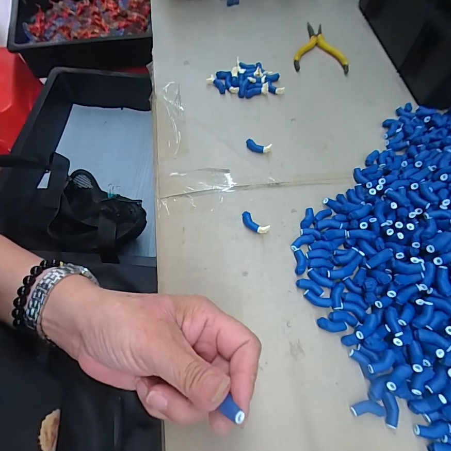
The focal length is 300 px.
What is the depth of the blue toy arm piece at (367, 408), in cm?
22.2
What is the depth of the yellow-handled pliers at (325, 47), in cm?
45.2
